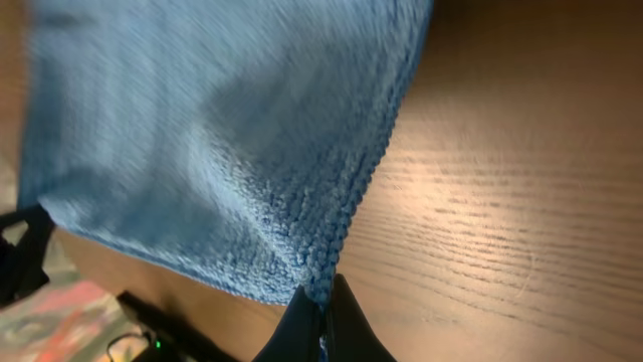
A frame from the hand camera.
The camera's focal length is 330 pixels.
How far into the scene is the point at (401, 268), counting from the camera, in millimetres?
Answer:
about 186 millimetres
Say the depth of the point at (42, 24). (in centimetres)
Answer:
about 26.9 centimetres
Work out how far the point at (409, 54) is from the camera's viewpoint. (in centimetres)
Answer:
about 12.7 centimetres
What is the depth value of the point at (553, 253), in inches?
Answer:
about 5.2 inches
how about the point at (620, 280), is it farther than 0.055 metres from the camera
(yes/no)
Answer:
yes
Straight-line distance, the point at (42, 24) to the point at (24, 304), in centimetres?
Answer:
about 117.8 centimetres
